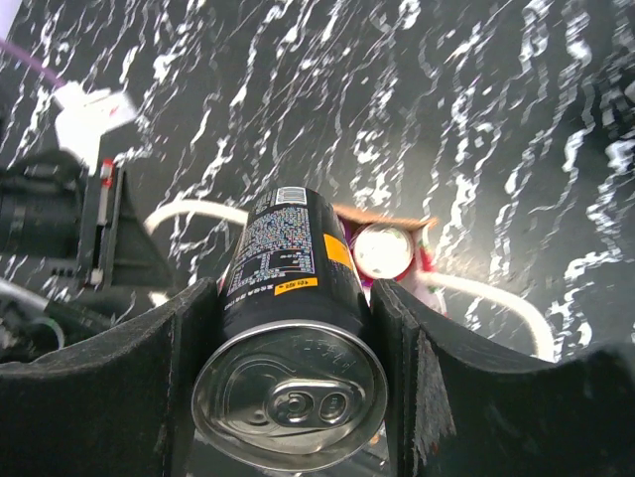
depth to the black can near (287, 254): 14 cm
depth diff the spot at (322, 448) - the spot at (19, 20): -47 cm
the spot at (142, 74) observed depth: 55 cm
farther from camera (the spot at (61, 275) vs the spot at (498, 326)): the spot at (498, 326)
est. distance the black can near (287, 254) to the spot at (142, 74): 53 cm
